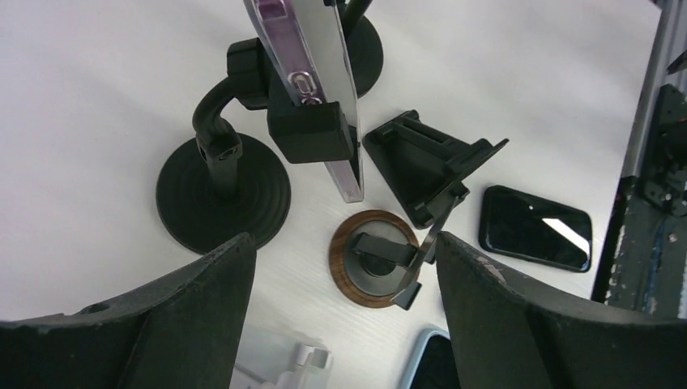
<question>Which half of the photo should I crop off to keep the phone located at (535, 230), right or left?
1) left
2) right</question>
<answer>1</answer>
<question>With the camera's leftward direction counted as positive, is the sideways correction the gripper needs to line up with the phone negative or positive?
1) positive
2) negative</question>
<answer>2</answer>
